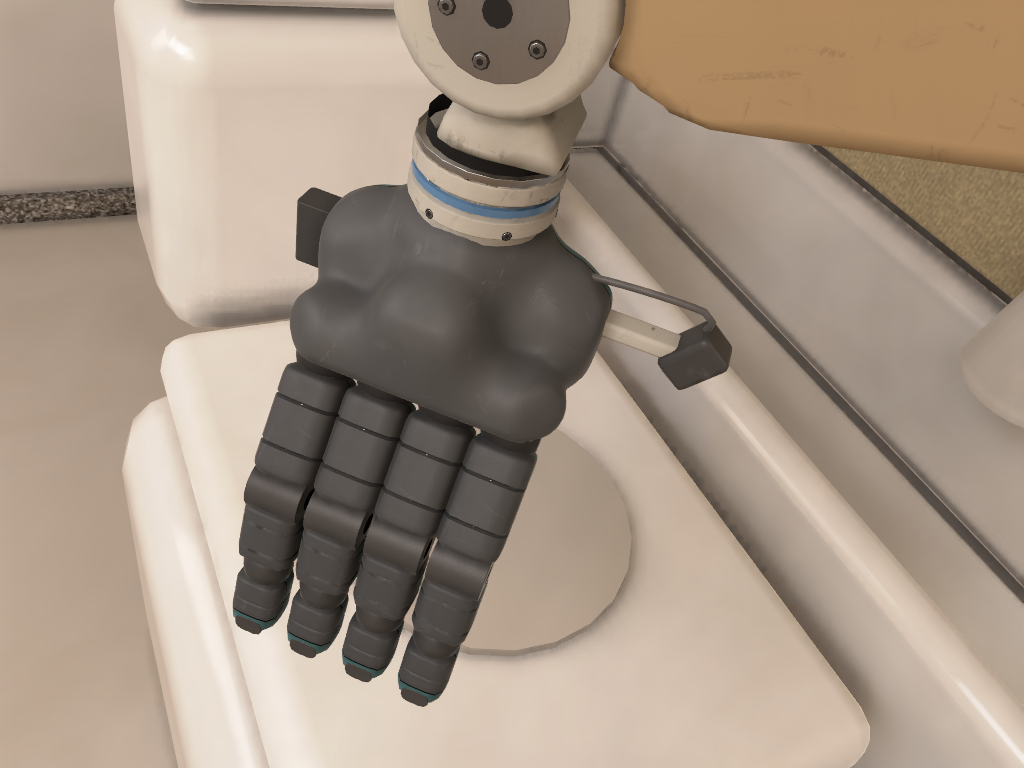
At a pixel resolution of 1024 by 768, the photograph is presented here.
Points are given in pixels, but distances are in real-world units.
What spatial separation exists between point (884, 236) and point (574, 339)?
151.9 centimetres

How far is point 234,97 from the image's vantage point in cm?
87.4

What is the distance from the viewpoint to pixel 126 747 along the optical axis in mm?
1223

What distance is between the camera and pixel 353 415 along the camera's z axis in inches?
13.69

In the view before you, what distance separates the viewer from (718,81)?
9.99 inches

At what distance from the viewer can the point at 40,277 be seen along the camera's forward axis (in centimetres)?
187.5

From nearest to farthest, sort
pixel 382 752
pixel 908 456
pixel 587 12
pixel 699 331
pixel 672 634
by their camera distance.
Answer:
pixel 587 12 → pixel 699 331 → pixel 382 752 → pixel 672 634 → pixel 908 456

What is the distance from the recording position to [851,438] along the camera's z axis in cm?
171.8

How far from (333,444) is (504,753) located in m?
0.480

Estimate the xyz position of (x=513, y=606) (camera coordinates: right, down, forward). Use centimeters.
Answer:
(0.1, 21.6, 81.7)

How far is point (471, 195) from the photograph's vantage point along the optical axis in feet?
0.980

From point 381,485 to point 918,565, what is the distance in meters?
1.419

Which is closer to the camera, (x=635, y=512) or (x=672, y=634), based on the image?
(x=672, y=634)

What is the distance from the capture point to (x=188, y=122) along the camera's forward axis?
880 mm

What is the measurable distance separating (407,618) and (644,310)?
65.2 cm

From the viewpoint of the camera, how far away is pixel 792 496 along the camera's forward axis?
1.053 meters

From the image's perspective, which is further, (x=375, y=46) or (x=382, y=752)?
(x=375, y=46)

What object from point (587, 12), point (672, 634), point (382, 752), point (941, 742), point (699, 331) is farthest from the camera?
point (941, 742)

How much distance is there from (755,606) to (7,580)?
46.45 inches

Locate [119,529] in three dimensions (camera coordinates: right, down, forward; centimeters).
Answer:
(-68.8, 25.5, 147.1)

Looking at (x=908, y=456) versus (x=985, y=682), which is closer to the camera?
(x=985, y=682)

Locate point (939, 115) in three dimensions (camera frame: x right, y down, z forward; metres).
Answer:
(0.124, -0.078, 0.243)

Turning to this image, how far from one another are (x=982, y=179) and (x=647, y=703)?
1157mm
